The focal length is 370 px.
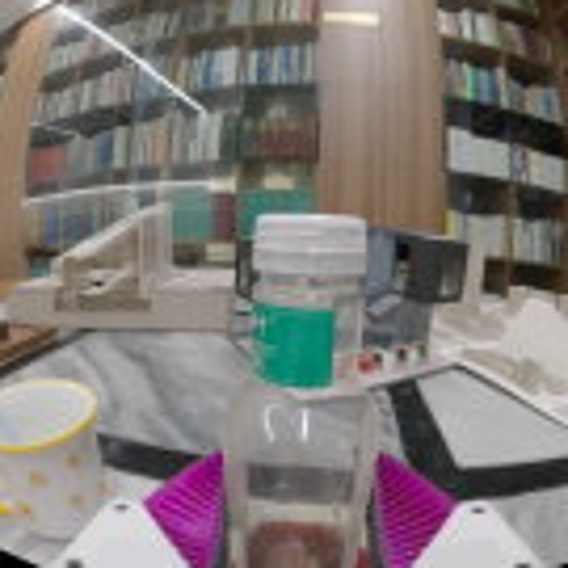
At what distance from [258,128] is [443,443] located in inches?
81.11

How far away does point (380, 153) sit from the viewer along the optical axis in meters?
1.965

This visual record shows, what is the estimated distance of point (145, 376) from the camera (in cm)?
47.6

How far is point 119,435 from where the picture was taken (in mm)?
324

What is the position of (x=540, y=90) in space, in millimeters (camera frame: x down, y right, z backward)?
(-1362, 1701, -1748)

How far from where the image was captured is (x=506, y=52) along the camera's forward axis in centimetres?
172.2

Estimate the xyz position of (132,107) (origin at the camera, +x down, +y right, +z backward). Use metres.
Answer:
(-1.228, -1.044, -2.163)

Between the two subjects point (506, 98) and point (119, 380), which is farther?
point (506, 98)

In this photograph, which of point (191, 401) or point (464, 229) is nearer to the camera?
point (191, 401)

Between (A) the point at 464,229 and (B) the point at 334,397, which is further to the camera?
(A) the point at 464,229

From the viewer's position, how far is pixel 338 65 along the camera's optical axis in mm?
1928

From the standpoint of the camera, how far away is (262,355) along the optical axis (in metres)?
0.126

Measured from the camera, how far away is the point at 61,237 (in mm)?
2332

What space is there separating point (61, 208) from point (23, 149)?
775 mm

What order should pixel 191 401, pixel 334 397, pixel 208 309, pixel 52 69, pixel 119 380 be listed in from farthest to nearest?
pixel 52 69 > pixel 208 309 > pixel 119 380 > pixel 191 401 > pixel 334 397

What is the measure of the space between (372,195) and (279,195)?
1.730 ft

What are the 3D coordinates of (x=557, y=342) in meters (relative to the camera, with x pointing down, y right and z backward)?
(0.090, 0.458, -0.485)

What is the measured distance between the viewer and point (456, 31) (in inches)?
69.40

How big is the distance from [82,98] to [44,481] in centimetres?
288.3

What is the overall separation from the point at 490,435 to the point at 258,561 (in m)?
0.315

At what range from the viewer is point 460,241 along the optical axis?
1.567 feet

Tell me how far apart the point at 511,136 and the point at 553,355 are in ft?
8.129

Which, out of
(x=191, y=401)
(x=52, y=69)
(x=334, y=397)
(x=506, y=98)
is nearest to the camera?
(x=334, y=397)
